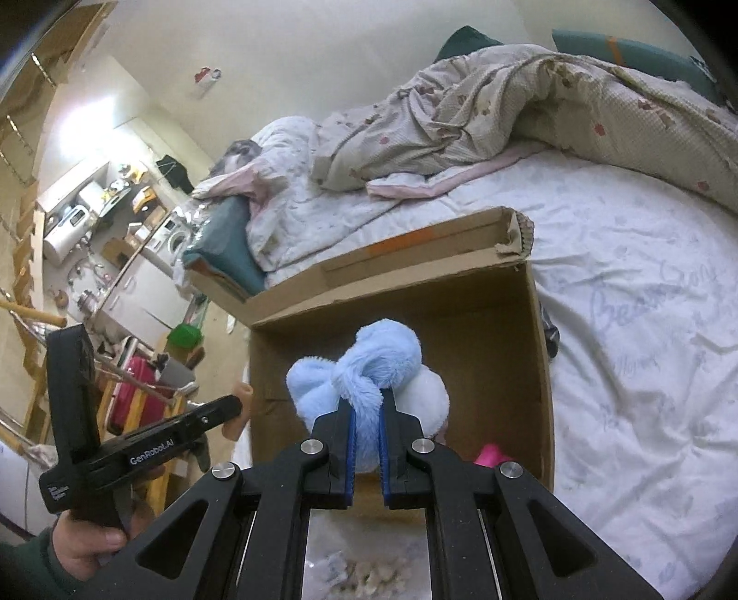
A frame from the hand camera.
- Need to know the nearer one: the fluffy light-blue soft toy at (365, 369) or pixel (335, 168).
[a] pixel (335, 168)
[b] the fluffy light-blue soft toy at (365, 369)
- b
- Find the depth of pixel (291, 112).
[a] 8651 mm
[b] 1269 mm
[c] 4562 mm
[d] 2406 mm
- b
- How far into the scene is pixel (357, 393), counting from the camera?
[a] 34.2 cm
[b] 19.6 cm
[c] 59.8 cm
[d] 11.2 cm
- d
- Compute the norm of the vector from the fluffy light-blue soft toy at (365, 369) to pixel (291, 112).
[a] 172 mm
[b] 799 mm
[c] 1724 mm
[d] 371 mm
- c
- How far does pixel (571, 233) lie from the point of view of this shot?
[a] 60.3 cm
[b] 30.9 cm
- b
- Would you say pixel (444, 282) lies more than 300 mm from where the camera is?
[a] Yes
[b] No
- b
